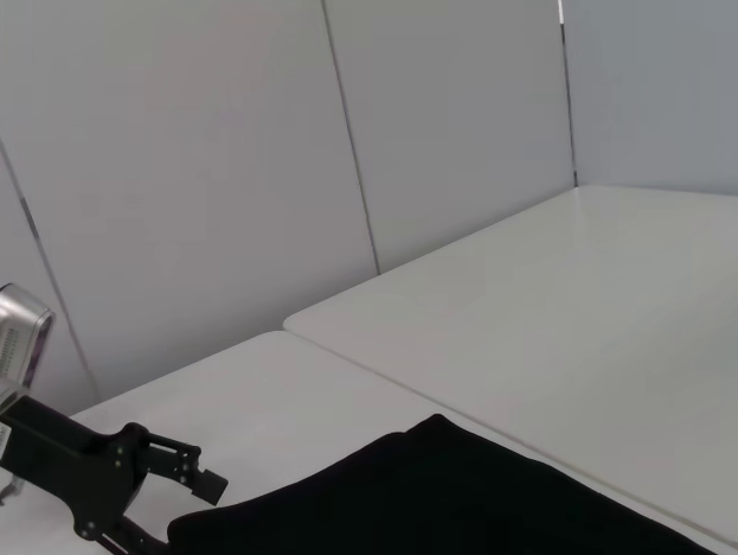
* **the point at (451, 109) distance to camera (meters):** 1.008
* **the point at (534, 540) depth from viewpoint (meters):** 0.459
* **depth to the point at (432, 184) (meters):** 1.026
